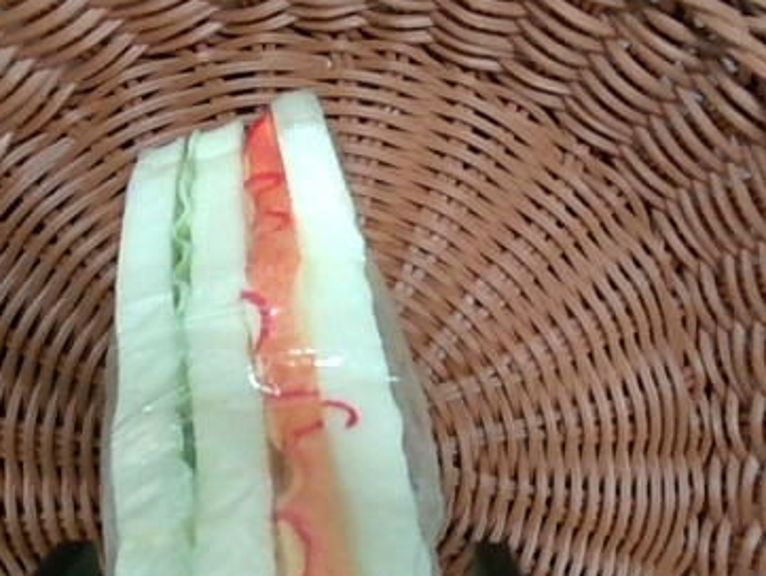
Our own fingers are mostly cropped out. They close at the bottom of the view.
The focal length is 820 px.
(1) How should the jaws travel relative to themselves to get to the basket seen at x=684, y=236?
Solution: Head 0.100 metres to the right, 0.062 metres up and 0.061 metres forward.
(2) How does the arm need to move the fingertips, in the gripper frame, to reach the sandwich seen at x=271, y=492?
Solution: 0.000 metres to the left, 0.029 metres up and 0.031 metres back, relative to the hand.
